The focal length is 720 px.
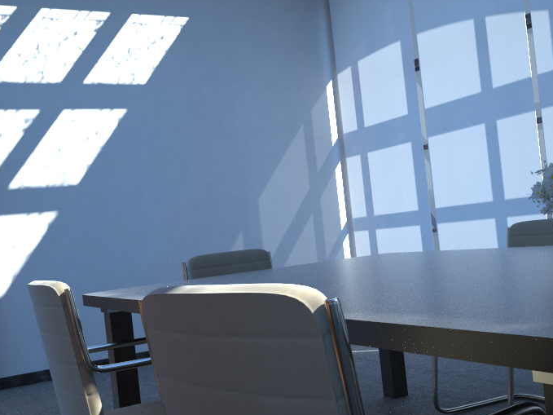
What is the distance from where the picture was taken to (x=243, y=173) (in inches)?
273

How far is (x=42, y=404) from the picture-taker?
16.4 feet

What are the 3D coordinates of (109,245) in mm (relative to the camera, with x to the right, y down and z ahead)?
(-1434, 324, 6279)

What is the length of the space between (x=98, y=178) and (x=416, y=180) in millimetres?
2792

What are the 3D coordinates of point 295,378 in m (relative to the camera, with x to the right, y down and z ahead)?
(0.03, 0.25, 1.07)

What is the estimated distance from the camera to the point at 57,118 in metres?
6.16

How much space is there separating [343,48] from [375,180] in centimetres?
140

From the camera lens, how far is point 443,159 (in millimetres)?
6116

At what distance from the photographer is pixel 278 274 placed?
130 inches

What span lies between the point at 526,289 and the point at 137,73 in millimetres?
5403

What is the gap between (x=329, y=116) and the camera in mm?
7465

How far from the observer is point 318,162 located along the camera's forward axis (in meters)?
7.36

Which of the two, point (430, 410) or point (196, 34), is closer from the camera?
point (430, 410)

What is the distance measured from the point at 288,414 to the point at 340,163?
6474 millimetres

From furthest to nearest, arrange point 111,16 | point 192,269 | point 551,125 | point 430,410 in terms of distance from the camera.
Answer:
point 111,16, point 551,125, point 192,269, point 430,410

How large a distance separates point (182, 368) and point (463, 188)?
4.96 m

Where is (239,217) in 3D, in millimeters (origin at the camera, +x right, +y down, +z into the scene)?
(-346, 94, 6886)

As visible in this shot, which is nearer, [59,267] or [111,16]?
[59,267]

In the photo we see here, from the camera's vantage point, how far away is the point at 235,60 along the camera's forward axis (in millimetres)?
7001

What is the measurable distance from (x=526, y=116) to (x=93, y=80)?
11.8ft

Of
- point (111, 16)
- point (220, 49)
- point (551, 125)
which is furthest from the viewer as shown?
point (220, 49)

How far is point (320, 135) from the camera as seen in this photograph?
291 inches
